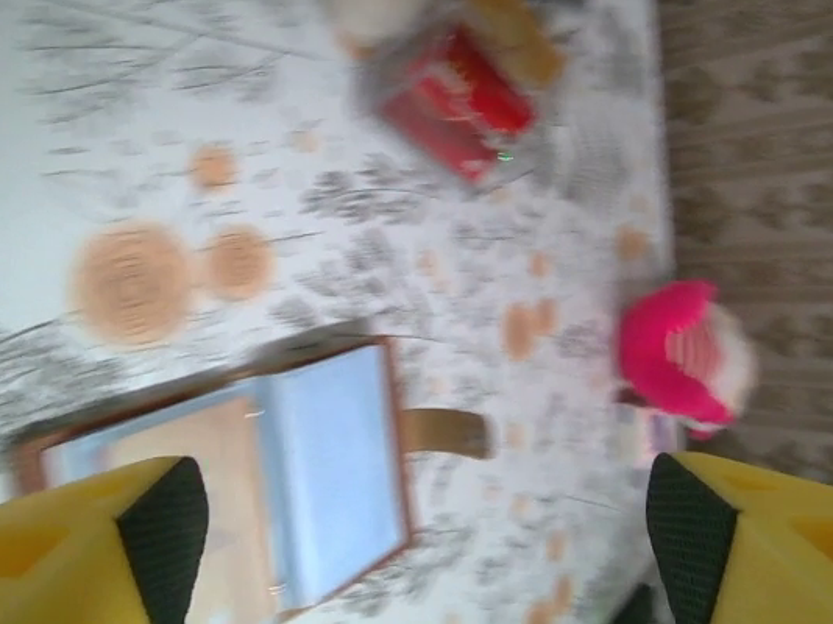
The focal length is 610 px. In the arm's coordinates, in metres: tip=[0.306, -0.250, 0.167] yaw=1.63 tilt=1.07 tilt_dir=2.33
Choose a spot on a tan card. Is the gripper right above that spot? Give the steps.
Tan card: pixel (233, 475)
Spot straight below the gripper: (31, 425)
Error right in the image ≈ 0.064 m
Error up in the image ≈ -0.023 m
Image right, in the arm's axes = (cos(yaw), sin(yaw)) = (cos(1.63), sin(1.63)) = (-0.059, 0.998)
Image up, in the arm's axes = (-sin(yaw), cos(yaw)) = (-0.998, -0.059)
Move = error right × image right + error up × image up = 0.064 × (-0.059, 0.998) + (-0.023) × (-0.998, -0.059) = (0.019, 0.065) m
Goal = tip + move = (0.306, -0.250) + (0.019, 0.065) = (0.325, -0.185) m
Distance to move = √(0.019² + 0.065²) = 0.068 m
Lined up (within 0.02 m)? 0.068 ≥ 0.02, so no
